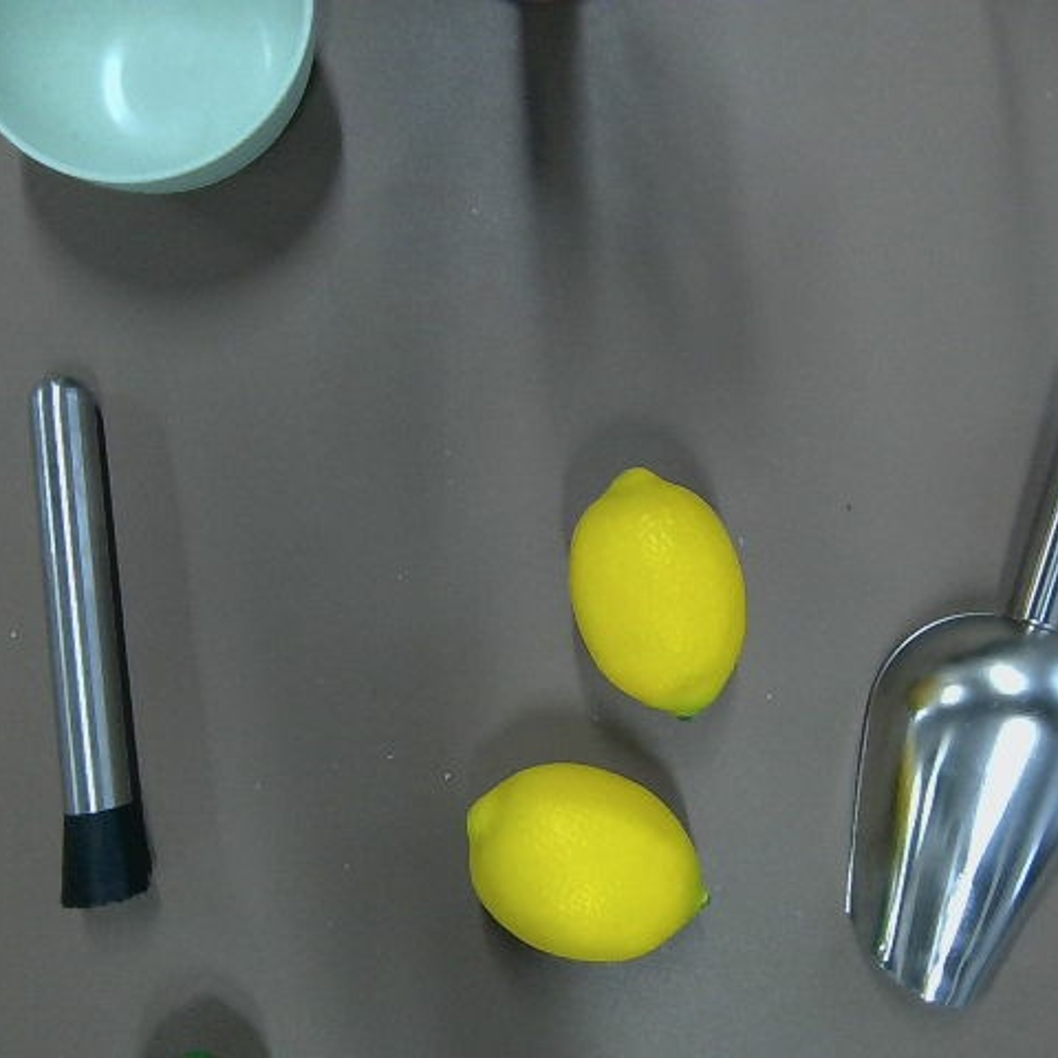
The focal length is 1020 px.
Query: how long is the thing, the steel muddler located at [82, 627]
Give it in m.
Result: roughly 0.203 m
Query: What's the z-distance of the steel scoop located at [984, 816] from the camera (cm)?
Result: roughly 38.3 cm
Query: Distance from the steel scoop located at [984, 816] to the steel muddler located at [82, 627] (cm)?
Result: roughly 35.4 cm
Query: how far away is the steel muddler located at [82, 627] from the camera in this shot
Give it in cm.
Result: roughly 40.0 cm
